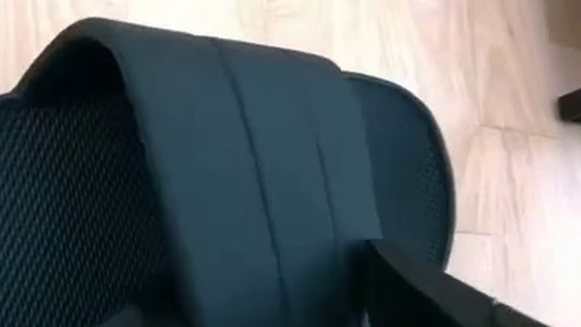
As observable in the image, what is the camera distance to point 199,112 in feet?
0.276

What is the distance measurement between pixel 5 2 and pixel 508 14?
0.205 metres

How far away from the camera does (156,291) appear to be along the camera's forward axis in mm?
75

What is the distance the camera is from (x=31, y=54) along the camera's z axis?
133 millimetres

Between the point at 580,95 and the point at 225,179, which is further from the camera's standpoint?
the point at 580,95

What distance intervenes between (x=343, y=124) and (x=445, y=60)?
12.1 cm

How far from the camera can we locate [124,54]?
8.1 centimetres

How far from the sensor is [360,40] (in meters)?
0.189

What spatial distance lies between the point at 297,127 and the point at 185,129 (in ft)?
0.077

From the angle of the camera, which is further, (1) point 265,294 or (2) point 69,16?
(2) point 69,16

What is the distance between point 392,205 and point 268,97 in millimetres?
64

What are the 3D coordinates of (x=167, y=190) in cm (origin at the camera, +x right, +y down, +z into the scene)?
(-2.0, 0.4, 7.8)

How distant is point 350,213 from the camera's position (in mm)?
99

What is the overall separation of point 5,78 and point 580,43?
252mm

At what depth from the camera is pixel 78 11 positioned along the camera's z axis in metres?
0.142

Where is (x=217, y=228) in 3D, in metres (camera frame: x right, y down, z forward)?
(-0.012, 0.011, 0.080)

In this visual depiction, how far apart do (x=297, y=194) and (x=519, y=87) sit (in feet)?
0.553

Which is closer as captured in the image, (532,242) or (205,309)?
(205,309)

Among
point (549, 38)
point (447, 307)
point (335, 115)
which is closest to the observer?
point (447, 307)

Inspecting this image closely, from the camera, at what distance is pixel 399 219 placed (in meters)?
0.144

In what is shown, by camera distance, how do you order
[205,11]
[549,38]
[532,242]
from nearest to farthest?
[205,11] → [532,242] → [549,38]

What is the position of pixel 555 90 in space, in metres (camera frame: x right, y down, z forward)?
(0.119, -0.033, 0.235)

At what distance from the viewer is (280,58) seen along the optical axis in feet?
0.334
